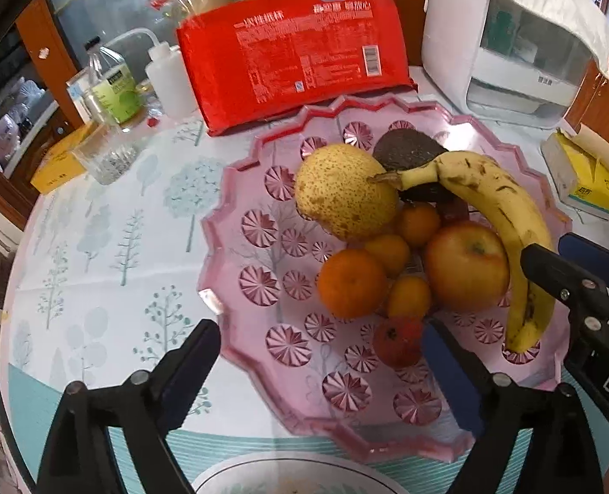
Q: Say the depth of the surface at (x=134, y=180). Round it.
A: 30cm
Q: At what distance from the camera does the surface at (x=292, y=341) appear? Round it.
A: 15cm
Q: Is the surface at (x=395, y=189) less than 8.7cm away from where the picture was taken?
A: No
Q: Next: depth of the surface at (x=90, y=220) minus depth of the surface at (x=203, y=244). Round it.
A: 4cm
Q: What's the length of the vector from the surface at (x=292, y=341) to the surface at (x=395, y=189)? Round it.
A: 12cm
